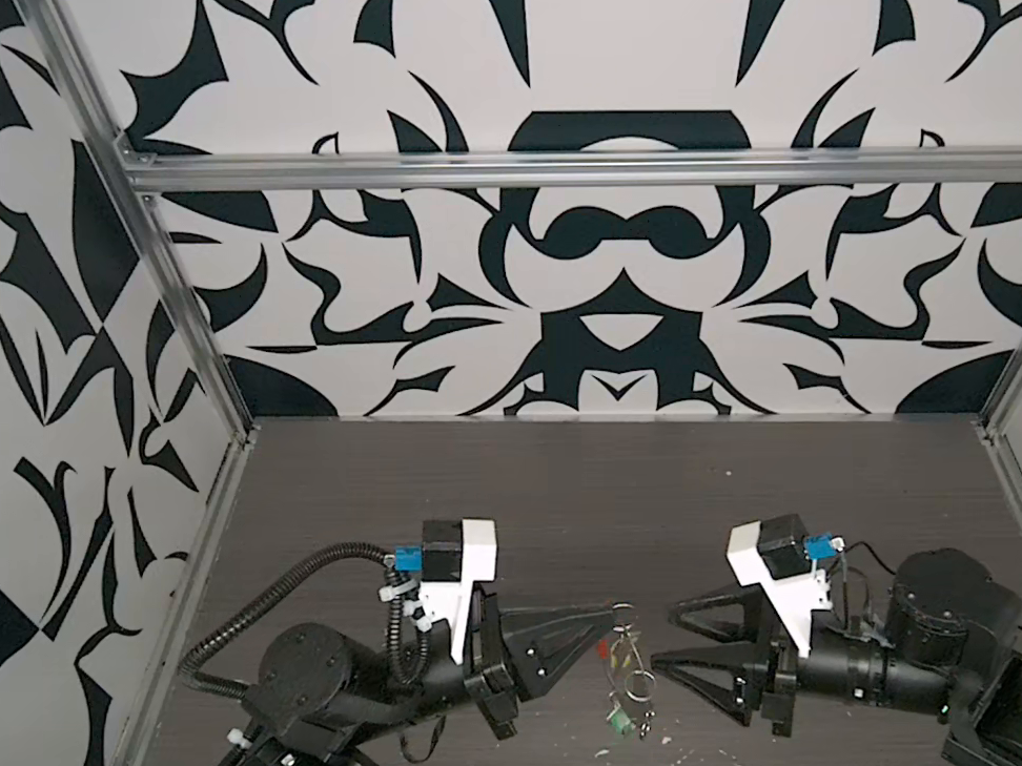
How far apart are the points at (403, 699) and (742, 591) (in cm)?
24.9
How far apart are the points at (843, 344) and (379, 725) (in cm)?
91.7
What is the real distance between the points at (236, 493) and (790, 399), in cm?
85.9
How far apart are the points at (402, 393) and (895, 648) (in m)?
0.906
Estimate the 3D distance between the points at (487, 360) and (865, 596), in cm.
79.6
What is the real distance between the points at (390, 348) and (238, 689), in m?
0.766
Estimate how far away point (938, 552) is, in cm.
48.9
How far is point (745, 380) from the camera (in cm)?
123.4
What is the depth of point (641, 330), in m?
1.159
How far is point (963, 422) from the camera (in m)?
1.249
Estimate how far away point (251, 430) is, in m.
1.257
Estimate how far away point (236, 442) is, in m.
1.273
